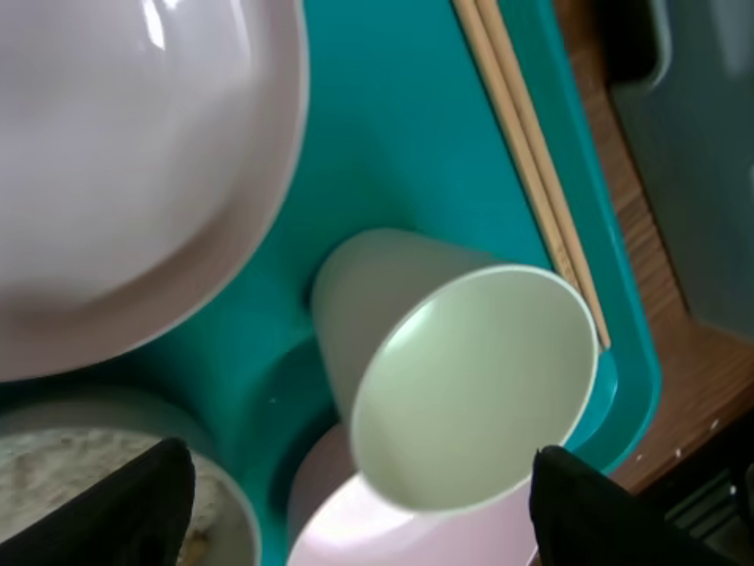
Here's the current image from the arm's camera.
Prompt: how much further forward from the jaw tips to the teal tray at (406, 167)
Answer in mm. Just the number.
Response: 131

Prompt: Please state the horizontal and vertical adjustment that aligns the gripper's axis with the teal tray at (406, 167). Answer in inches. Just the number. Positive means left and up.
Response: (-0.7, 1.0)

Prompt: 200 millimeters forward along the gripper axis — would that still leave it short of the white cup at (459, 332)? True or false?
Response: False.

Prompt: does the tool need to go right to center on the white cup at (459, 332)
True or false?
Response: True.

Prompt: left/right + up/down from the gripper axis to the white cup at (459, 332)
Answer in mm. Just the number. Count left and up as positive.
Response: (-37, -29)

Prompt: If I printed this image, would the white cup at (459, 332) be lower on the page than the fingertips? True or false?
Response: False.

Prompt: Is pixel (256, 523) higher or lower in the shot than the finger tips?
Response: Lower.

